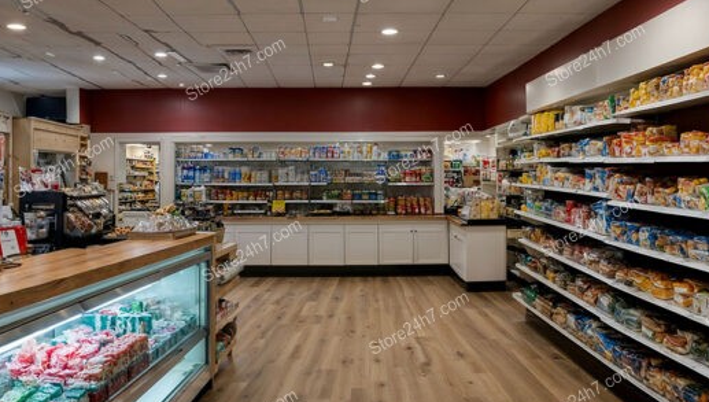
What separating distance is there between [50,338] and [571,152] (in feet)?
14.3

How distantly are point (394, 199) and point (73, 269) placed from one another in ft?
24.0

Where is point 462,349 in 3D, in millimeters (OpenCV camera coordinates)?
(1007, 1387, 4902)

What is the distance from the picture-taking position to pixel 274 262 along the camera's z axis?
342 inches

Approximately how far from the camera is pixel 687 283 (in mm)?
3258

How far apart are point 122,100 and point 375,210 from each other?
491cm

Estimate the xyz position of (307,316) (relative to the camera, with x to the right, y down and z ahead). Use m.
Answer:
(-0.55, 1.36, 6.08)

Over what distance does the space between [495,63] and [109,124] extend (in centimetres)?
660

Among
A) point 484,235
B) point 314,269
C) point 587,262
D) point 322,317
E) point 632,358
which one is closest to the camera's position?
point 632,358

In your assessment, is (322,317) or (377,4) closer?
(377,4)

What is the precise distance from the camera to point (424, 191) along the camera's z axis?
948cm

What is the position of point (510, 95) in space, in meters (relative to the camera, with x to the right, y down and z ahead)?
(2.36, -1.60, 8.02)

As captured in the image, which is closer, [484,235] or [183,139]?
[484,235]

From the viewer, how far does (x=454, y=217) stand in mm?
8269

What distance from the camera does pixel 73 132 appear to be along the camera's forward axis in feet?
28.0

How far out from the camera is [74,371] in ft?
7.39

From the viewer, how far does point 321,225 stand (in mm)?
8690

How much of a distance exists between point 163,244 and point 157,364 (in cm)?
73

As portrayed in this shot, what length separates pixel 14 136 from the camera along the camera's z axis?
312 inches

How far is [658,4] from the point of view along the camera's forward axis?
14.1 feet

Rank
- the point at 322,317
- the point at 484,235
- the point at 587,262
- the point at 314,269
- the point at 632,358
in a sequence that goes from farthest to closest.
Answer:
the point at 314,269 → the point at 484,235 → the point at 322,317 → the point at 587,262 → the point at 632,358

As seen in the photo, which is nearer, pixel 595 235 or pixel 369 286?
pixel 595 235

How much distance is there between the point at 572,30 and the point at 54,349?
5.73 metres
